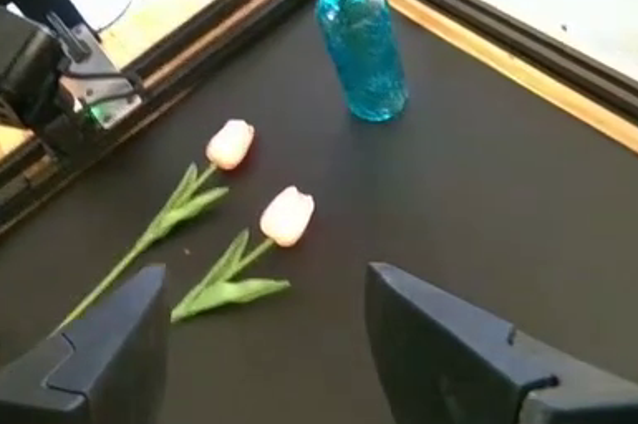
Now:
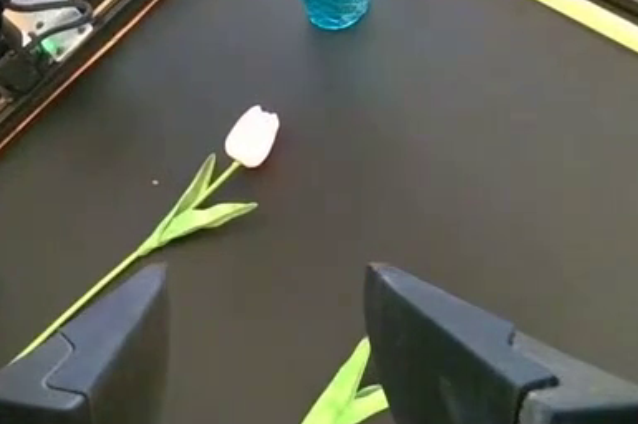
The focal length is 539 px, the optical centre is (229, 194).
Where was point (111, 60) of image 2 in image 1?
[155, 130]
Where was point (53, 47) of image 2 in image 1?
[101, 113]
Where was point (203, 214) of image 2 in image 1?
[233, 288]
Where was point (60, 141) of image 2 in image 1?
[97, 203]
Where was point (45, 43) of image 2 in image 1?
[94, 110]
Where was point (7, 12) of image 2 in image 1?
[63, 78]
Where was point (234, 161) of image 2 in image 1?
[267, 238]
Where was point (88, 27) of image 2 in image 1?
[137, 98]
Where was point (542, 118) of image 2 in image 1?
[575, 223]
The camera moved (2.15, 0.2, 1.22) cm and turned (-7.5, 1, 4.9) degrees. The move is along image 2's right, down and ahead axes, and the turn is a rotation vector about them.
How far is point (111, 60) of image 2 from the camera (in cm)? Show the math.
Match in image 1: (155, 130)
Lens distortion: small
Without the rotation = (155, 130) rotated by (7.5, -1, -4.9) degrees = (135, 64)
Parallax in x = 135 − 111 = 24 px
Pixels from centre = 135 − 229 = -94 px
Depth = (focal length × move right − pixels from centre × move ahead) / parallax = (539 × 2.15 − (-94) × 1.22) / 24 = (1158.85 − (-114.68)) / 24 = 1273.53 / 24 = 53.1 cm
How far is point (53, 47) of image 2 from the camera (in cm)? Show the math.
Match in image 1: (101, 113)
Lens distortion: small
Without the rotation = (101, 113) rotated by (7.5, -1, -4.9) degrees = (78, 51)
Parallax in x = 78 − 53 = 25 px
Pixels from centre = 78 − 229 = -151 px
Depth = (focal length × move right − pixels from centre × move ahead) / parallax = (539 × 2.15 − (-151) × 1.22) / 25 = (1158.85 − (-184.22)) / 25 = 1343.07 / 25 = 53.7 cm
